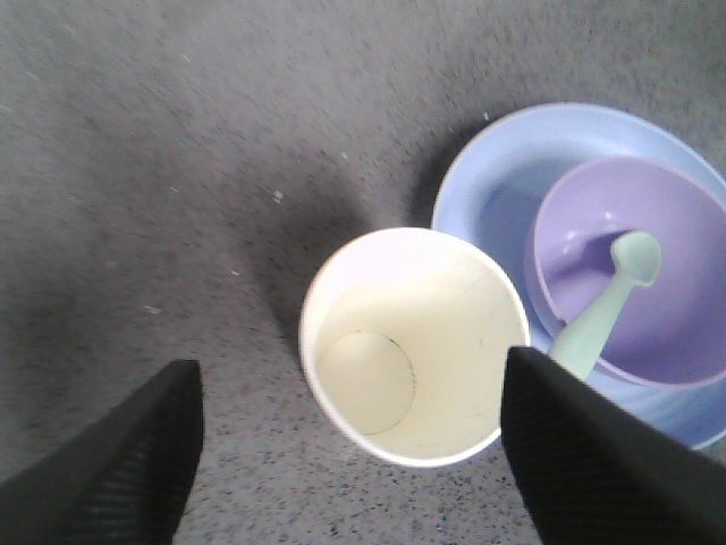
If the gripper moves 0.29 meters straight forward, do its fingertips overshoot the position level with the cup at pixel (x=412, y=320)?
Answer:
Yes.
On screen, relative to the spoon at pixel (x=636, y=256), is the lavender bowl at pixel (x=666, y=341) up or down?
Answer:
Down.
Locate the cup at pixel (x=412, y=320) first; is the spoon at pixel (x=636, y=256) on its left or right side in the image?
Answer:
Right.
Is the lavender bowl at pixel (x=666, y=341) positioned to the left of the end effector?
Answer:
No.
